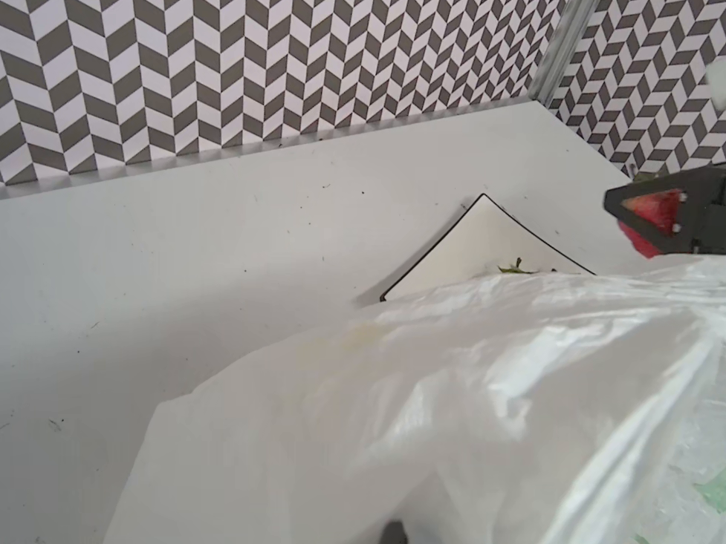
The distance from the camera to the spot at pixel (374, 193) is 563 mm.
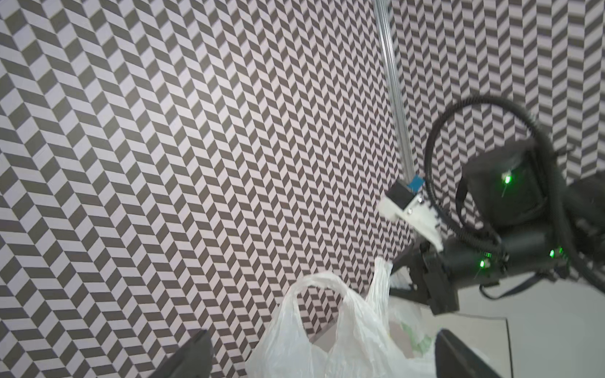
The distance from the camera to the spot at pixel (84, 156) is 442 mm.
